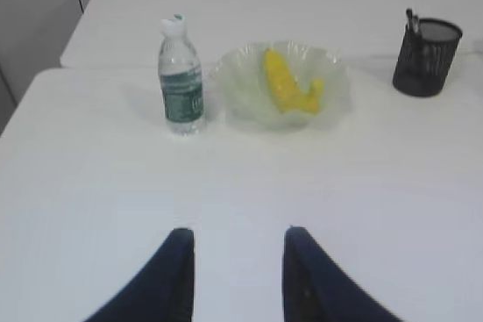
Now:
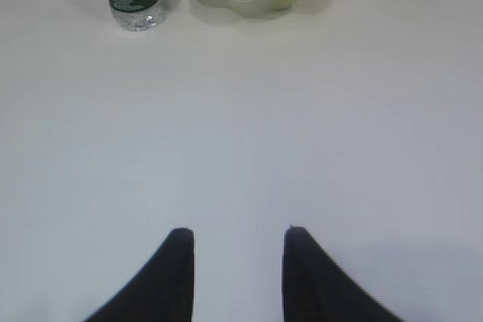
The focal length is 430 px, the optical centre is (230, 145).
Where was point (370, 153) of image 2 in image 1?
[364, 248]
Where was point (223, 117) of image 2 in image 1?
[247, 209]
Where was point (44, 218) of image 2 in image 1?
[102, 281]
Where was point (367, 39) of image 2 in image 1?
[367, 154]
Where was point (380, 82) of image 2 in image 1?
[375, 190]
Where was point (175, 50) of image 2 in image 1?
[213, 153]
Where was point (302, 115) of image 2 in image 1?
[311, 212]
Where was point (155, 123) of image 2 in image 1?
[193, 210]
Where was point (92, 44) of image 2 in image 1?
[148, 145]
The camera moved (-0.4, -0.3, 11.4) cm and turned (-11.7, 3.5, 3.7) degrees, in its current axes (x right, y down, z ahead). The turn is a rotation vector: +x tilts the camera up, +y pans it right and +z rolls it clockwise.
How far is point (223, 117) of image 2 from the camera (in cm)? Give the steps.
Match in image 1: (247, 209)
Lens distortion: small
With the camera's turn undone = (247, 209) rotated by (11.7, -3.5, -3.7) degrees = (222, 120)
Shift in y = 120 - 117 = 3 px, too small to triangulate
Estimated depth ≈ 42.3 cm
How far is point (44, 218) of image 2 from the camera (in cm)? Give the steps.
Match in image 1: (102, 281)
Lens distortion: small
With the camera's turn undone = (102, 281) rotated by (11.7, -3.5, -3.7) degrees = (85, 199)
Shift in x = 85 - 44 = 41 px
Pixels from centre = 85 - 230 = -145 px
Depth = (focal length * move right - pixels from centre * move ahead) / shift = (430 * (-0.4) - (-145) * 11.4) / 41 = (-172 - (-1653)) / 41 = 1481 / 41 = 36.1 cm
